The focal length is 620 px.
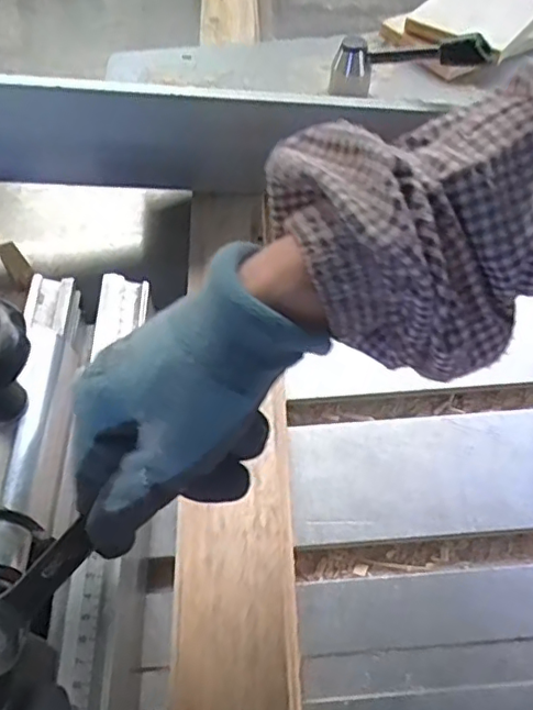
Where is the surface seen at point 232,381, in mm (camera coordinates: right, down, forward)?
(-12, 10, 230)

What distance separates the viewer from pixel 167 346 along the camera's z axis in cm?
23.5

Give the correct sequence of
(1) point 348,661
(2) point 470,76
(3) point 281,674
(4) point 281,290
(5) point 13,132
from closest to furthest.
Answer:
(4) point 281,290
(3) point 281,674
(1) point 348,661
(5) point 13,132
(2) point 470,76

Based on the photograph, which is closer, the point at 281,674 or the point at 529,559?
the point at 281,674

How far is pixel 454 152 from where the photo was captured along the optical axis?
235 millimetres

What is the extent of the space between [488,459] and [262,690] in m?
0.205

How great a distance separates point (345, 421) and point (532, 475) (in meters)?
0.129

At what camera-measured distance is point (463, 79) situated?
1.799ft

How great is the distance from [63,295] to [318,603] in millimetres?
257

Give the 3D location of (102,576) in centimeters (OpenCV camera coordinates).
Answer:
(-8.2, 11.1, 30.6)

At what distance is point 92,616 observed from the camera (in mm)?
293

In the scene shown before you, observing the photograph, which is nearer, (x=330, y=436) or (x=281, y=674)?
(x=281, y=674)

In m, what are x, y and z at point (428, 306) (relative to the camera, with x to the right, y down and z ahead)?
(0.058, -0.017, 0.223)

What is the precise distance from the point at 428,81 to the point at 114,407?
1.516 ft

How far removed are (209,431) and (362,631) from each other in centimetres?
17.6

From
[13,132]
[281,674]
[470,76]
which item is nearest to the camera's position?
[281,674]

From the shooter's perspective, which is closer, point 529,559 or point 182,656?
point 182,656

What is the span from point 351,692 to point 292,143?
27.0 centimetres

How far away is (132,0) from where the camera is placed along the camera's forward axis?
32.99 inches

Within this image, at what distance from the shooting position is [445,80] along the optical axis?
1.843 feet

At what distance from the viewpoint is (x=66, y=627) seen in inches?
11.34

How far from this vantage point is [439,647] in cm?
32.1

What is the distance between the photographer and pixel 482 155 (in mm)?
228
